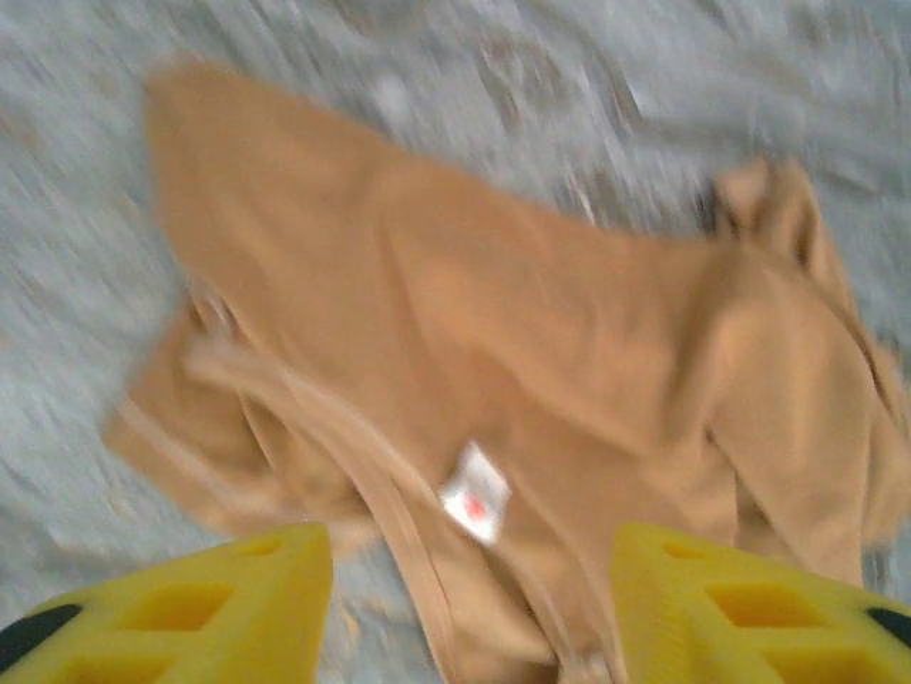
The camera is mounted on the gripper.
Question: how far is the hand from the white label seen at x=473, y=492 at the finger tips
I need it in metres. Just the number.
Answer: 0.135

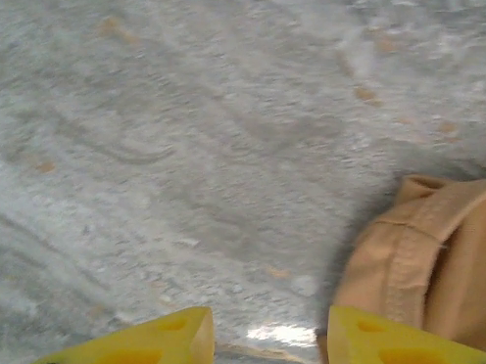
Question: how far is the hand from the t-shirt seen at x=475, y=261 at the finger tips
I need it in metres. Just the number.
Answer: 0.089

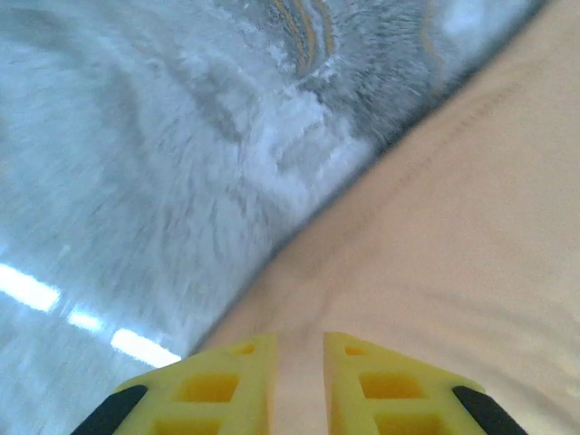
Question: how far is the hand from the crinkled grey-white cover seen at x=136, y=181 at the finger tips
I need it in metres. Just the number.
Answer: 0.061

